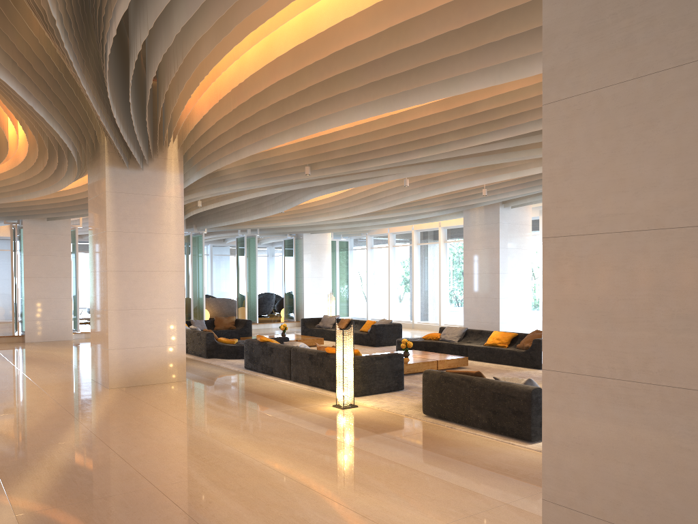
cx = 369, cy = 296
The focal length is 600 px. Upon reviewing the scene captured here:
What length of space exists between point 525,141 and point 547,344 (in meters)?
5.85

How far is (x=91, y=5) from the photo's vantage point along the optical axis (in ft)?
16.5

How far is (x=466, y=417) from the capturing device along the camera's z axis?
684cm

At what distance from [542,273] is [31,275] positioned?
17.9 m

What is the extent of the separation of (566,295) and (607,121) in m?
0.77

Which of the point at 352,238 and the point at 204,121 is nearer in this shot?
the point at 204,121

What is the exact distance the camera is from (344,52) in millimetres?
5959

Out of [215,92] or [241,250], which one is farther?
[241,250]

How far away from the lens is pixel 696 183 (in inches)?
90.5

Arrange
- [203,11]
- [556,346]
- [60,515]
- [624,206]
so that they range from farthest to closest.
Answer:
[203,11] > [60,515] > [556,346] > [624,206]

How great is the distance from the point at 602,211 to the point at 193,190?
1148 centimetres

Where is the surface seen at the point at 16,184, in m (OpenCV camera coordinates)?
(-7.47, -2.37, 12.76)

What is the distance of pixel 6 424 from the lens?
23.6ft

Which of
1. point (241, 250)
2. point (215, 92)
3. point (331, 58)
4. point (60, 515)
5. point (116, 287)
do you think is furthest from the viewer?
point (241, 250)

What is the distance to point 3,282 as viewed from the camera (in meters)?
23.6

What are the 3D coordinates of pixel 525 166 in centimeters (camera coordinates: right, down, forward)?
(267, -224, 1037)

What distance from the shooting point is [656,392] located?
2440mm

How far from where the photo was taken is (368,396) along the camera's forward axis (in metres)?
8.75

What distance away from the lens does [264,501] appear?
462cm

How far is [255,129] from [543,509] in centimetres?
667

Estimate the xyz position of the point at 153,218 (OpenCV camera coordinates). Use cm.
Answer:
(-357, -129, 998)

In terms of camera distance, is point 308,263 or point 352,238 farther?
point 352,238

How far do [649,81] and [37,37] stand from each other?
5.40m
